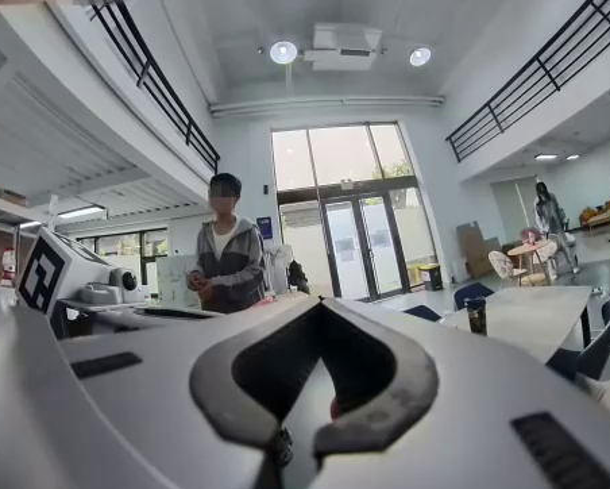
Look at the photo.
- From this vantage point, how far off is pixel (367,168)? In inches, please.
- about 177in
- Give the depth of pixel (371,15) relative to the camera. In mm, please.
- about 2399mm
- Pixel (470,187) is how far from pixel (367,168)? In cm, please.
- about 286cm
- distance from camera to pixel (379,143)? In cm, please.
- about 453cm
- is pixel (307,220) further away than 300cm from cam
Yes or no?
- yes
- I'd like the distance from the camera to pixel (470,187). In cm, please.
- about 418cm
